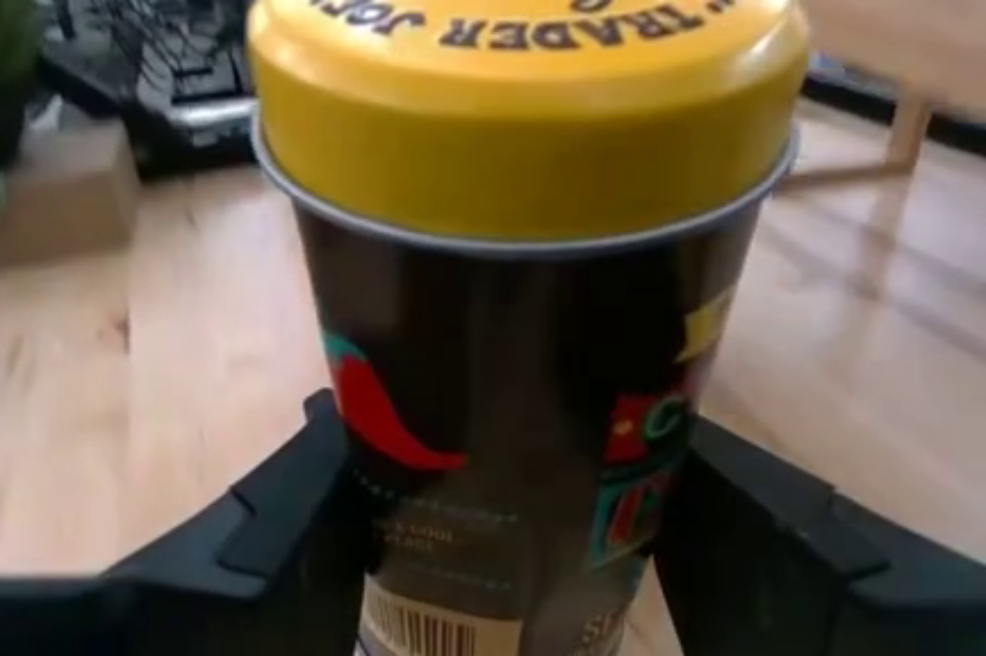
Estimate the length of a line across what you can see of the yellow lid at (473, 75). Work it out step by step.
True span ~ 4.3 cm
Opposite edges: (253, 75), (802, 75)
Span in the image = 802 - 253 = 549 px
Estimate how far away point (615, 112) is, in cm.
5.0
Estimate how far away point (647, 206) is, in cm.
5.5
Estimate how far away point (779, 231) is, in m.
0.410
